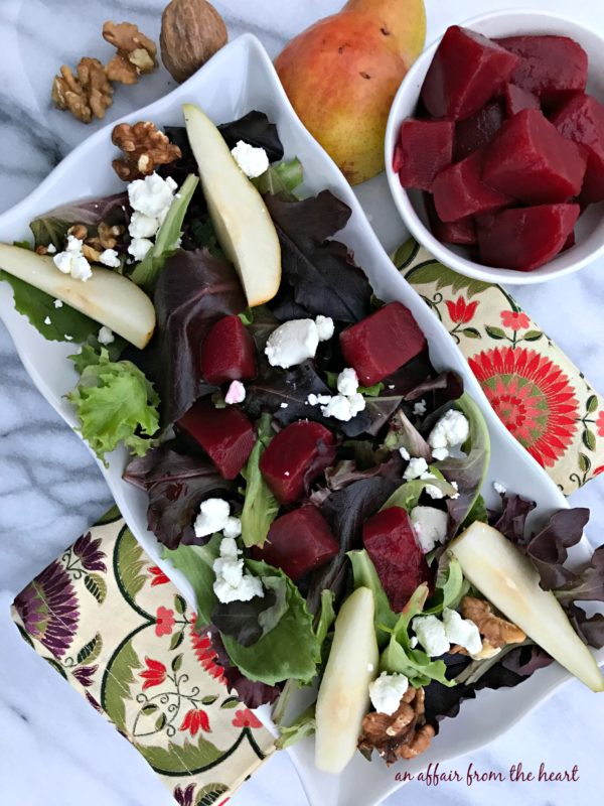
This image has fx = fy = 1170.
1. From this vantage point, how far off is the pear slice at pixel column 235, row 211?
50.1 cm
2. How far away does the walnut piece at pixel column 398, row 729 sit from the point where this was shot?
51.4 cm
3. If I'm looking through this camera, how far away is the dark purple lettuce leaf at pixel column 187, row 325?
49.6 cm
